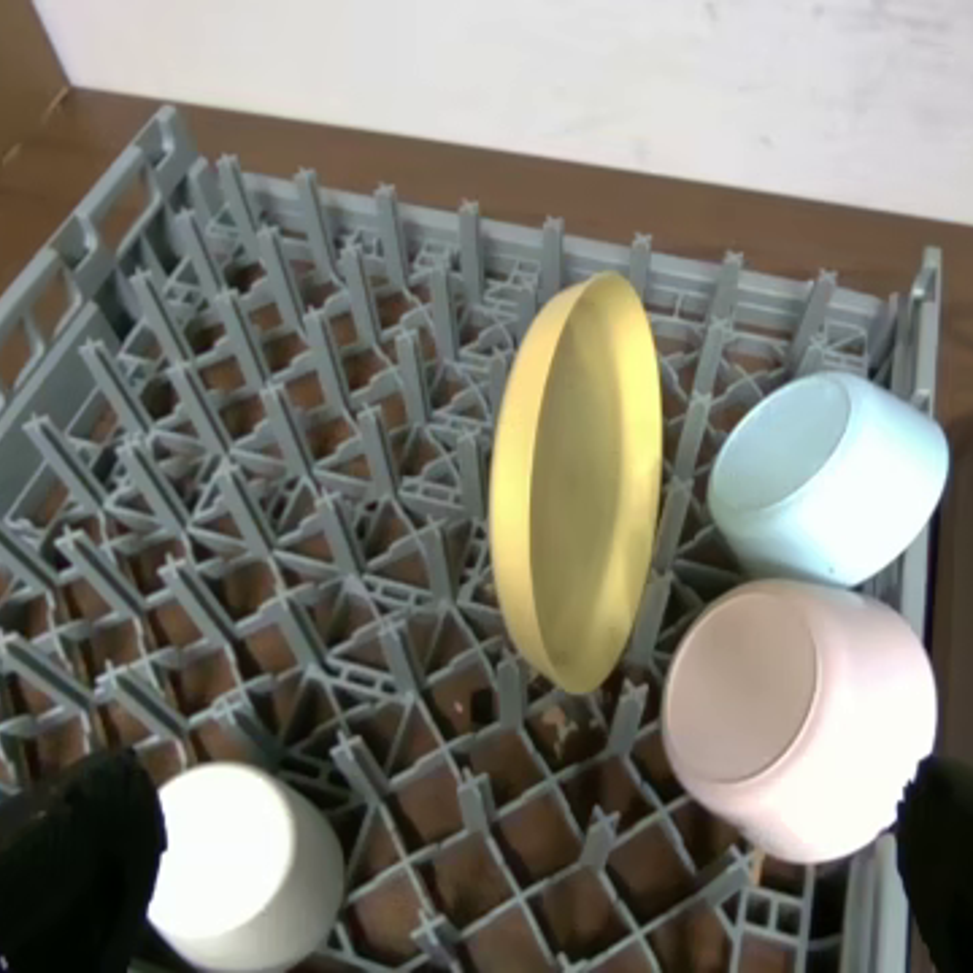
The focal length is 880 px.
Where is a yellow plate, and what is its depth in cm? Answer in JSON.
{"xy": [579, 417], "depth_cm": 40.7}
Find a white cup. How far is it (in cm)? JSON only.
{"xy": [831, 468], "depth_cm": 38.6}
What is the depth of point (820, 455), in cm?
39.4
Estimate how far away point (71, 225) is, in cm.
50.5
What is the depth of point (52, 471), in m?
0.510
